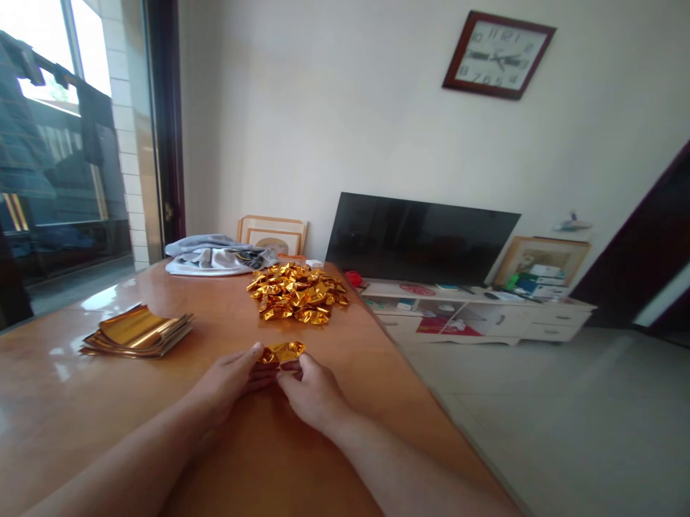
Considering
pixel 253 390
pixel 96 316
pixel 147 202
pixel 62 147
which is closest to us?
pixel 253 390

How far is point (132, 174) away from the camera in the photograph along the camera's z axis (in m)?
1.093

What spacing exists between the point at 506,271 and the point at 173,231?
267.5cm

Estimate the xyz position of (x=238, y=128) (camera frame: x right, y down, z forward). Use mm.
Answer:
(-600, -967, 1237)

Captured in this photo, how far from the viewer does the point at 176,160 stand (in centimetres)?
113.7

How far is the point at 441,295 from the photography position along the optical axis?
1.808m

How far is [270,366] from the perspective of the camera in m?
0.365

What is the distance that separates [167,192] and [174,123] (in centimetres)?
44.9

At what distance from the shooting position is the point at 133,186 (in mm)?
1131

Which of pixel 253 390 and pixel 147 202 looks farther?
pixel 147 202

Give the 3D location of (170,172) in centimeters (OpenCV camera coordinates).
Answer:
(-94.8, -62.3, 112.6)

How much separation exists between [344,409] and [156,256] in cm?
157.8

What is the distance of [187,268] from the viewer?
804 mm

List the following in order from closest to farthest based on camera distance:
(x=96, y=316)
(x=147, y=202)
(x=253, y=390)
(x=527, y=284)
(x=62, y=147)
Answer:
(x=253, y=390)
(x=96, y=316)
(x=147, y=202)
(x=527, y=284)
(x=62, y=147)

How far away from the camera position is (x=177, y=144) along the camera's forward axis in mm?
1121

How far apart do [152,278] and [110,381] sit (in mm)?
1361

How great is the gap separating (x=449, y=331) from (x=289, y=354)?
189.7 cm

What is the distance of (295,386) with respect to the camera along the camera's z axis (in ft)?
0.967

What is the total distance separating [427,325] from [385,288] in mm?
567

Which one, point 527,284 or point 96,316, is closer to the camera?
point 96,316

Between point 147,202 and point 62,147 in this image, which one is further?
point 62,147

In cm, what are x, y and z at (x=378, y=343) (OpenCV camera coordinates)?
(7.0, 25.4, 52.0)

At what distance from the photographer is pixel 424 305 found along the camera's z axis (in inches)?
83.06
